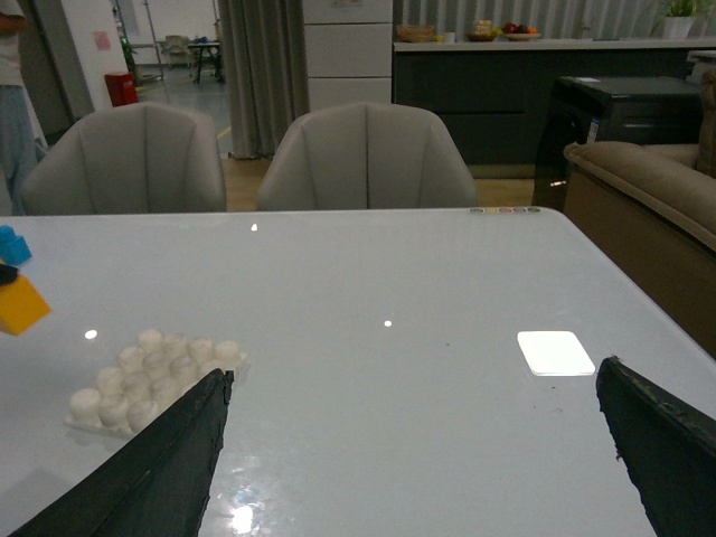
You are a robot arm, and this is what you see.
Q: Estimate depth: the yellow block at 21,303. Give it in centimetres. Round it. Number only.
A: 35
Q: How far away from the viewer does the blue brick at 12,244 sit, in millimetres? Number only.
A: 685
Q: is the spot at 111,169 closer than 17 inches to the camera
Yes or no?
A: No
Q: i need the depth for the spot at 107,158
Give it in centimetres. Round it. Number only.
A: 100
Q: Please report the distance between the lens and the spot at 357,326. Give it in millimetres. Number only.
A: 560
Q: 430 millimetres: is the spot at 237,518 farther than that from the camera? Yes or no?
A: No
